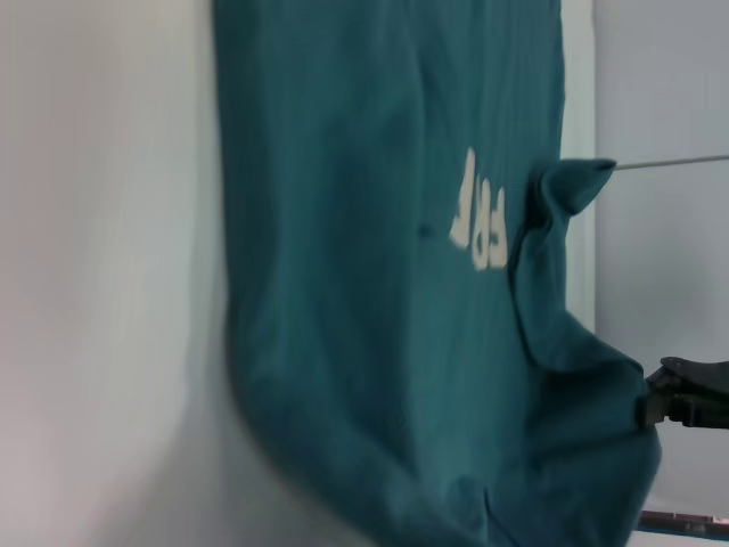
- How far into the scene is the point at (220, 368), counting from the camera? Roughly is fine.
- About 0.18 m.
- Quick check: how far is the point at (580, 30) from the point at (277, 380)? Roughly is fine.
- About 0.73 m.
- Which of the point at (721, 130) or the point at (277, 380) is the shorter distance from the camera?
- The point at (277, 380).
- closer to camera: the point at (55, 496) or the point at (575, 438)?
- The point at (55, 496).
